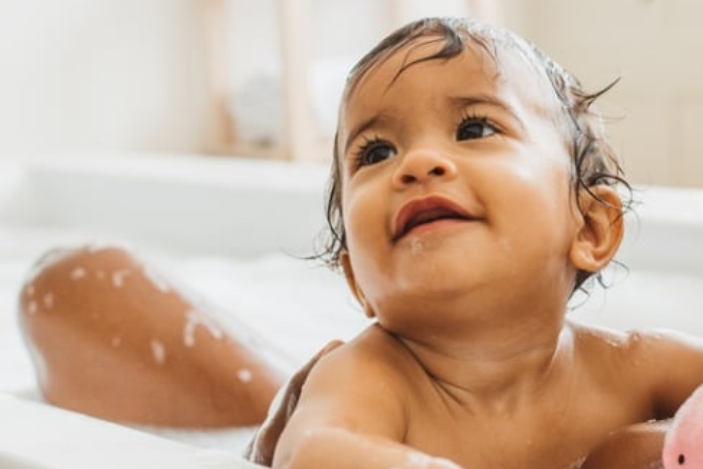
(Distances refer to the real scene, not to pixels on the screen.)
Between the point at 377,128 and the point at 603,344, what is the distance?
0.23 meters

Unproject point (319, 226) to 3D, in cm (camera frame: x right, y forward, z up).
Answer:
(-4, 202, 1)

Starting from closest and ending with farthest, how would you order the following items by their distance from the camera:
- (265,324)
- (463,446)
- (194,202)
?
(463,446) < (265,324) < (194,202)

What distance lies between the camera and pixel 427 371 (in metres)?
0.99

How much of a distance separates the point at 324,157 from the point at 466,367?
2025 millimetres

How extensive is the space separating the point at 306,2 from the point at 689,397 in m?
2.22

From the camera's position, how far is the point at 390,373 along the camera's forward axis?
3.09 feet

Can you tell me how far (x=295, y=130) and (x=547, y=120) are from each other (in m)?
1.96

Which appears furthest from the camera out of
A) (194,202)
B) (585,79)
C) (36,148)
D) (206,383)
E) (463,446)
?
(585,79)

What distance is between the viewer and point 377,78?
976mm

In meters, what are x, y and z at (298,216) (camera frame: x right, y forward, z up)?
(-0.07, 2.08, 0.02)

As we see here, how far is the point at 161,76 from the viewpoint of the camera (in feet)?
10.4

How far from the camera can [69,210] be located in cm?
251

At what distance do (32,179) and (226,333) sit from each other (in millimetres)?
1143

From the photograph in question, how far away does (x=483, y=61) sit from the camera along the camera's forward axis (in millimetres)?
978

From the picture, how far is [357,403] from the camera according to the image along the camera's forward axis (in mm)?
890

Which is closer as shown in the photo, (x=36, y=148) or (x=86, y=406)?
(x=86, y=406)

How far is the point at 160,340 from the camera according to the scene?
1.47 meters

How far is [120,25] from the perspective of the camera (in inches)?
122

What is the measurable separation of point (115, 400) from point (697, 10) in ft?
8.00

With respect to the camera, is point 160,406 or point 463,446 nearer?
point 463,446

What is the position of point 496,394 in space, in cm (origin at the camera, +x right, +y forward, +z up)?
(9, 100, -10)

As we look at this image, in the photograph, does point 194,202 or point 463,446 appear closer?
point 463,446
